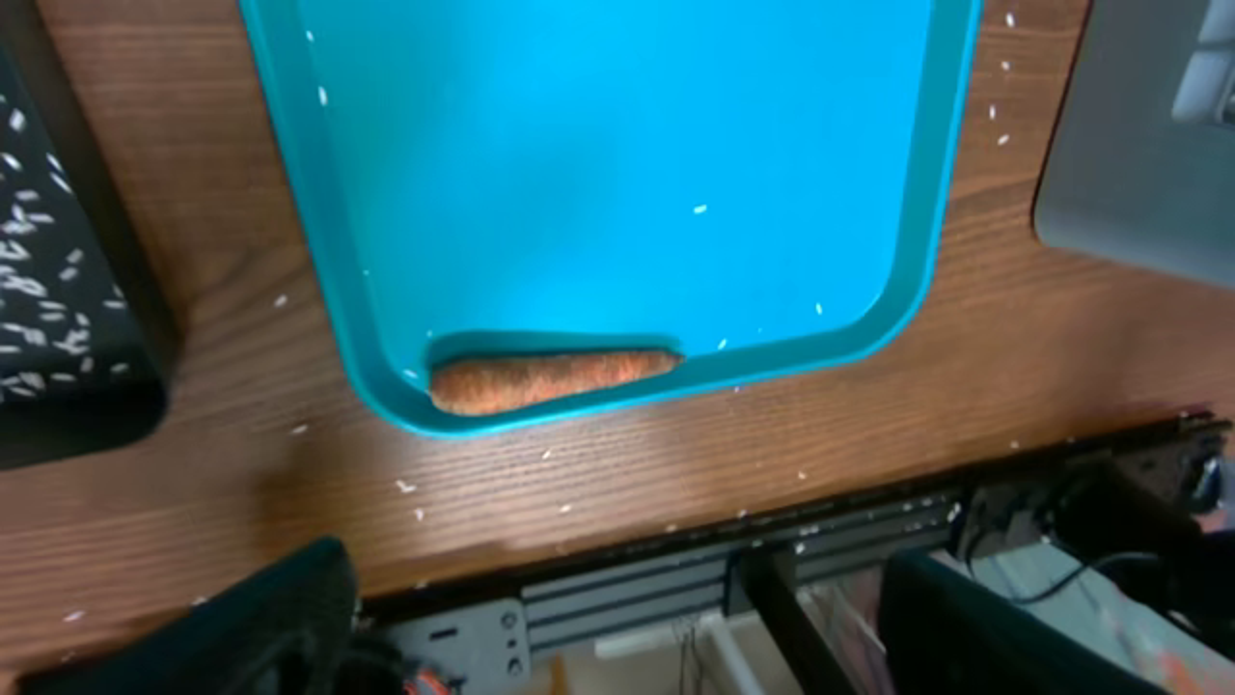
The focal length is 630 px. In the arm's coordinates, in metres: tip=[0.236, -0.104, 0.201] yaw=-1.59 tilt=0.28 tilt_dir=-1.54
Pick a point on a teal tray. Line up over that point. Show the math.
Teal tray: pixel (637, 172)
Going straight down, the gripper lands at: (487, 228)
Offset right in the image ≈ 0.069 m
Offset up in the image ≈ 0.021 m
Image right, in the arm's axes = (cos(yaw), sin(yaw)) = (cos(-1.59), sin(-1.59)) = (-0.019, -1.000)
Image up, in the arm's axes = (-sin(yaw), cos(yaw)) = (1.000, -0.019)
Move = offset right × image right + offset up × image up = 0.069 × (-0.019, -1.000) + 0.021 × (1.000, -0.019) = (0.020, -0.069) m
Goal = tip + move = (0.236, -0.104) + (0.020, -0.069) = (0.256, -0.173) m
Length of the move = √(0.020² + (-0.069)²) = 0.072 m
Lined up already (within 0.02 m)? 0.072 ≥ 0.02, so no
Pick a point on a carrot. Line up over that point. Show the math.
Carrot: pixel (477, 387)
Going straight down, the gripper lands at: (487, 228)
Offset right in the image ≈ -0.012 m
Offset up in the image ≈ -0.066 m
Image right, in the arm's axes = (cos(yaw), sin(yaw)) = (cos(-1.59), sin(-1.59)) = (-0.019, -1.000)
Image up, in the arm's axes = (-sin(yaw), cos(yaw)) = (1.000, -0.019)
Move = offset right × image right + offset up × image up = -0.012 × (-0.019, -1.000) + (-0.066) × (1.000, -0.019) = (-0.066, 0.013) m
Goal = tip + move = (0.236, -0.104) + (-0.066, 0.013) = (0.170, -0.091) m
Length of the move = √((-0.066)² + 0.013²) = 0.067 m
Lined up already (within 0.02 m)? 0.067 ≥ 0.02, so no
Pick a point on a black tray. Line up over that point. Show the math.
Black tray: pixel (87, 327)
Going straight down, the gripper lands at: (487, 228)
Offset right in the image ≈ -0.163 m
Offset up in the image ≈ -0.030 m
Image right, in the arm's axes = (cos(yaw), sin(yaw)) = (cos(-1.59), sin(-1.59)) = (-0.019, -1.000)
Image up, in the arm's axes = (-sin(yaw), cos(yaw)) = (1.000, -0.019)
Move = offset right × image right + offset up × image up = -0.163 × (-0.019, -1.000) + (-0.030) × (1.000, -0.019) = (-0.027, 0.164) m
Goal = tip + move = (0.236, -0.104) + (-0.027, 0.164) = (0.209, 0.060) m
Length of the move = √((-0.027)² + 0.164²) = 0.166 m
Lined up already (within 0.02 m)? 0.166 ≥ 0.02, so no
